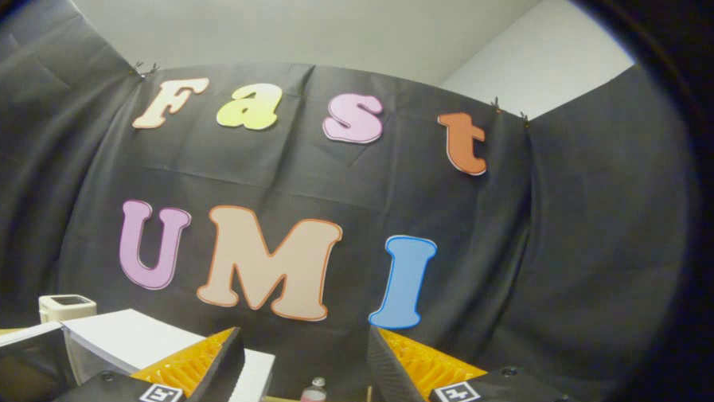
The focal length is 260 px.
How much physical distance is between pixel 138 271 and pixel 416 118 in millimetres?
1280

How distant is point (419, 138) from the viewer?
960mm

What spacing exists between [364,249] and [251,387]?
571 millimetres

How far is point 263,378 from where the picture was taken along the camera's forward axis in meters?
0.416

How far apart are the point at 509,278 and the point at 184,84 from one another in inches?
68.87

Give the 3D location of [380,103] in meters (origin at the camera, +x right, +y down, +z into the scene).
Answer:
(0.115, -0.464, 1.000)

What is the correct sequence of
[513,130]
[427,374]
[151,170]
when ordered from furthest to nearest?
1. [513,130]
2. [151,170]
3. [427,374]

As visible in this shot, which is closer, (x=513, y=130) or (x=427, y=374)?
(x=427, y=374)

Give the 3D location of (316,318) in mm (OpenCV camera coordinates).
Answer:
(-114, 411, 709)

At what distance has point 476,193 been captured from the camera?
925 mm

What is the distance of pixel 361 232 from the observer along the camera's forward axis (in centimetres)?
82.8

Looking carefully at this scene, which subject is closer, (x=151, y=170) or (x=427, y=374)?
(x=427, y=374)

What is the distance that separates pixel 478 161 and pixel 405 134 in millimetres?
323

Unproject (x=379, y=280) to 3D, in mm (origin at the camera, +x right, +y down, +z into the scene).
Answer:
(80, 292, 800)

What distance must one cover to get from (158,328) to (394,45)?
2.794m

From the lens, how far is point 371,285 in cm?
78.9

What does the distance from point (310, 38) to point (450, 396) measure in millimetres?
2629

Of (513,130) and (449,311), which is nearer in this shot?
(449,311)

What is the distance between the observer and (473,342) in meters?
0.776

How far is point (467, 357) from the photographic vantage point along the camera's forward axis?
761mm

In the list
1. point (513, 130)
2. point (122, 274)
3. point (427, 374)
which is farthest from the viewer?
point (513, 130)

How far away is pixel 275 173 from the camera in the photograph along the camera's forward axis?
0.834 meters

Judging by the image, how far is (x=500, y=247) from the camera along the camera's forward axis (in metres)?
0.847
